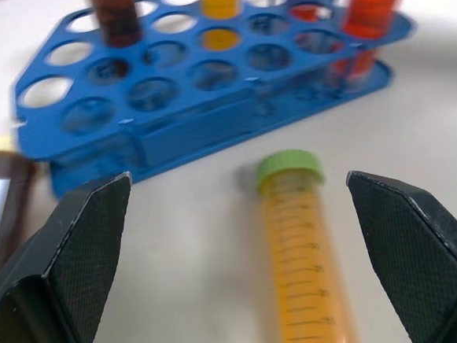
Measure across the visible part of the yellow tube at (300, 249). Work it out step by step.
Real span ≈ 2.6 cm
Edges: (270, 254), (330, 245)
Apparent span = √((330 - 270)² + (254 - 245)²) = 61 px
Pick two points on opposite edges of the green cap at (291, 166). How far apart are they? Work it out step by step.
Real span ≈ 3.1 cm
Edges: (257, 171), (319, 163)
Apparent span = √((319 - 257)² + (171 - 163)²) = 63 px
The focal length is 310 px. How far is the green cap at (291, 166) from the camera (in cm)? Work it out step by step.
Depth = focal length × real span / apparent span = 310 × 3.1 / 63 = 15.3 cm
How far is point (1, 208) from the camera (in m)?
0.150
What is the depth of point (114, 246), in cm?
8.4
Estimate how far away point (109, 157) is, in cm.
19.4
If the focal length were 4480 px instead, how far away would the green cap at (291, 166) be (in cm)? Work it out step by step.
Depth = focal length × real span / apparent span = 4480 × 3.1 / 63 = 220.4 cm
